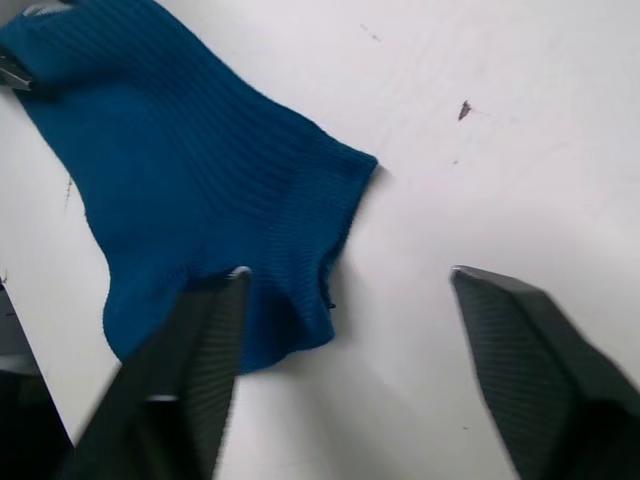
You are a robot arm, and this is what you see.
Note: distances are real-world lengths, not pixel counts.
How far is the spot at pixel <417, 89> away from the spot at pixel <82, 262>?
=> About 133 mm
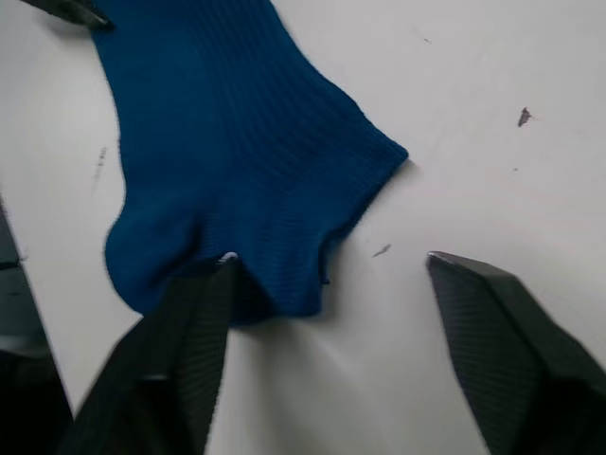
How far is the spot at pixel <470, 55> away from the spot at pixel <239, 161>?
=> About 85 mm
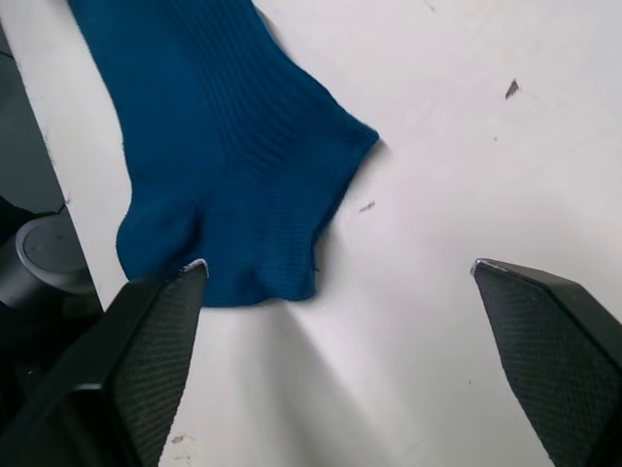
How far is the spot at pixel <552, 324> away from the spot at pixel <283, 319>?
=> About 75 mm
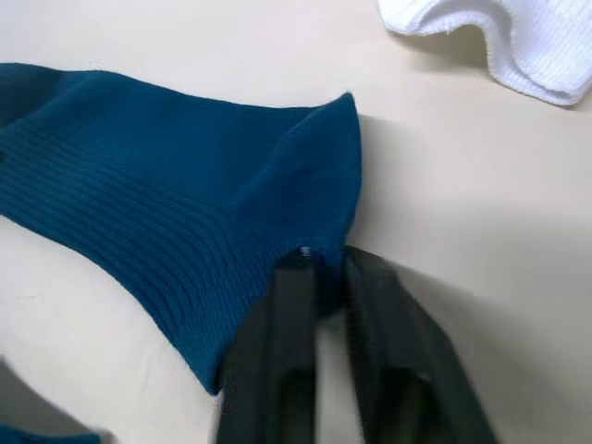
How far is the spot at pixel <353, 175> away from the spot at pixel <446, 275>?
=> About 39 mm
